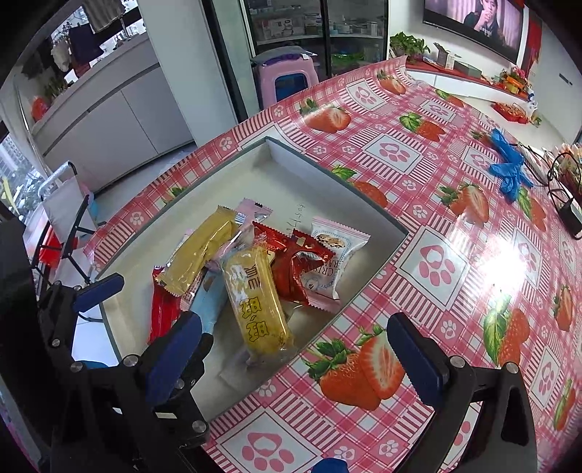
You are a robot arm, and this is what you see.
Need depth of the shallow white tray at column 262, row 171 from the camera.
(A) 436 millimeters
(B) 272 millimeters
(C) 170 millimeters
B
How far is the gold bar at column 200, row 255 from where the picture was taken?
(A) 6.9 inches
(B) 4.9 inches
A
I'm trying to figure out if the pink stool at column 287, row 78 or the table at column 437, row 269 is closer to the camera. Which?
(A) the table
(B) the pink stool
A
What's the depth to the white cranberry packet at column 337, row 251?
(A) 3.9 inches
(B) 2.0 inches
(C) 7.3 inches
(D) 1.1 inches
C
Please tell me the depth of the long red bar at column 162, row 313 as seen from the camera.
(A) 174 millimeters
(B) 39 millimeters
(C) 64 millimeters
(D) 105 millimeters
A
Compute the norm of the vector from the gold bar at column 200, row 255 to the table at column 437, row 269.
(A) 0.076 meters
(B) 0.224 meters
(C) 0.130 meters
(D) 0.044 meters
B
